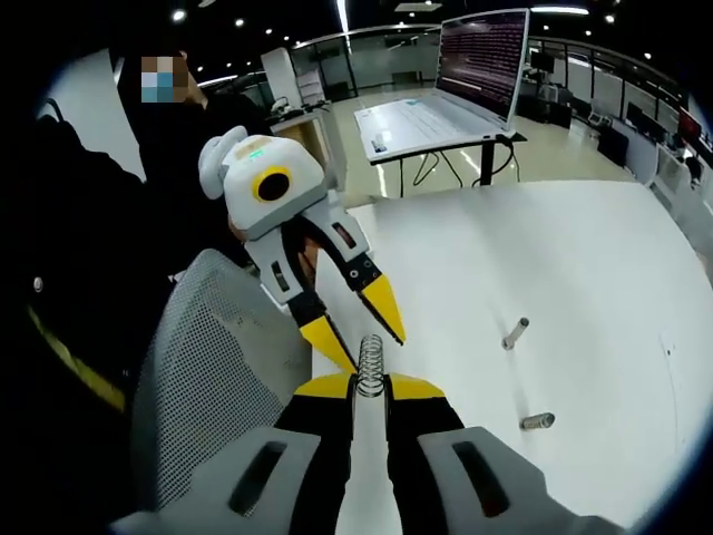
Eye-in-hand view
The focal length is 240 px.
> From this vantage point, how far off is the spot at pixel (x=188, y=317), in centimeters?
18.2 cm
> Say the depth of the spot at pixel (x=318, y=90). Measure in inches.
171.9 in
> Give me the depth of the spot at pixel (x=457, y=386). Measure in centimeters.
22.7 cm
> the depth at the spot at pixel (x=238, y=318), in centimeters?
23.6 cm
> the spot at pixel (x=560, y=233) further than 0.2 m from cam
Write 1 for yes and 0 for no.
1
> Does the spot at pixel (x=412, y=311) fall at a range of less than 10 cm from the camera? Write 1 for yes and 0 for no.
0
